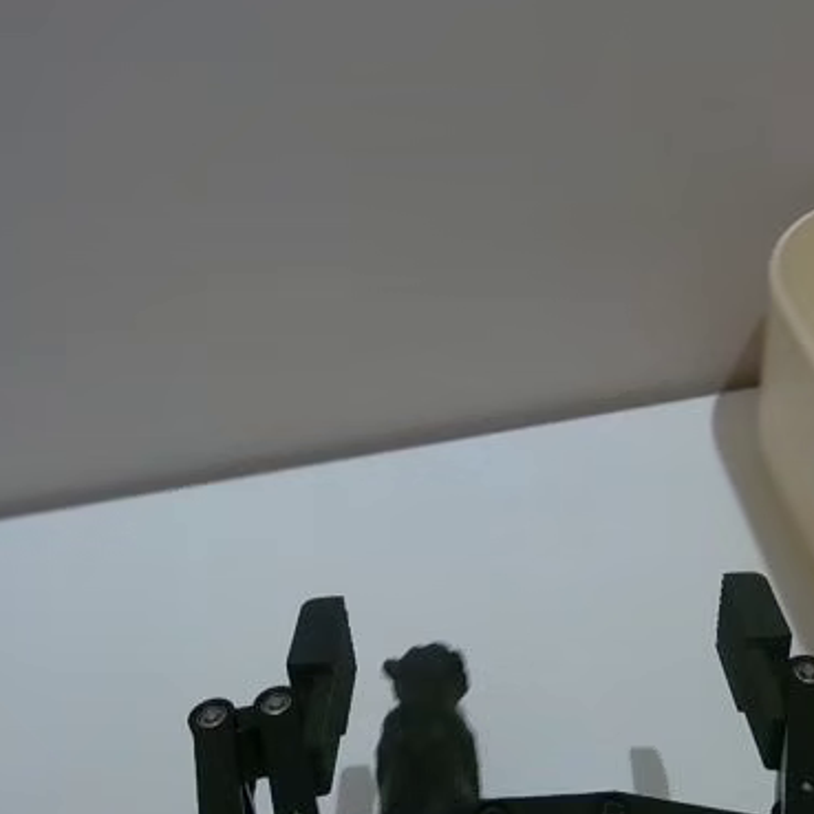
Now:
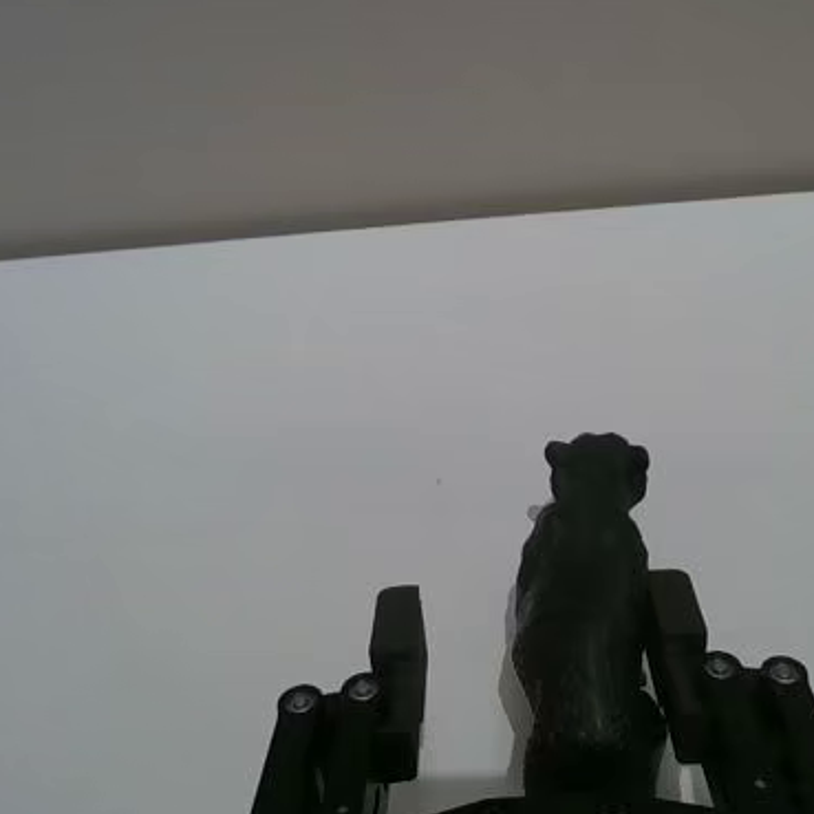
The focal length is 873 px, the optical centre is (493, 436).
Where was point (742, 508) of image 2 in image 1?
[551, 686]
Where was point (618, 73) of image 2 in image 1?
[432, 342]
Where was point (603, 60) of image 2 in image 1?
[418, 335]
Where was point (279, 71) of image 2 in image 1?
[159, 366]
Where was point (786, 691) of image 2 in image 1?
on the gripper
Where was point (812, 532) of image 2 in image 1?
[608, 700]
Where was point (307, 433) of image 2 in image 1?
[195, 659]
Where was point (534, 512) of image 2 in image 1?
[383, 709]
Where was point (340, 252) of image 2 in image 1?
[221, 498]
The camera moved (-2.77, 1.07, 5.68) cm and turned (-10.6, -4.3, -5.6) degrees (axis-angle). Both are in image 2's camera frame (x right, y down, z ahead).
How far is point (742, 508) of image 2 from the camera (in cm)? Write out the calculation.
In image 1: (551, 686)
Lens distortion: small
With the camera's turn undone = (551, 686) rotated by (10.6, 4.3, 5.6) degrees = (598, 527)
Parallax in x = 598 - 742 = -144 px
Pixels from centre = 598 - 493 = 105 px
Depth = (focal length * move right - pixels from centre * move ahead) / parallax = (873 * (-2.77) - 105 * 5.68) / (-144) = (-2418.21 - 596.4) / (-144) = -3014.61 / (-144) = 20.9 cm
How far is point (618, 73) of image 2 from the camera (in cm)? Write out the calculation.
In image 1: (432, 342)
Lens distortion: small
With the camera's turn undone = (432, 342) rotated by (10.6, 4.3, 5.6) degrees = (515, 171)
Parallax in x = 515 - 618 = -103 px
Pixels from centre = 515 - 493 = 22 px
Depth = (focal length * move right - pixels from centre * move ahead) / parallax = (873 * (-2.77) - 22 * 5.68) / (-103) = (-2418.21 - 124.96) / (-103) = -2543.17 / (-103) = 24.7 cm
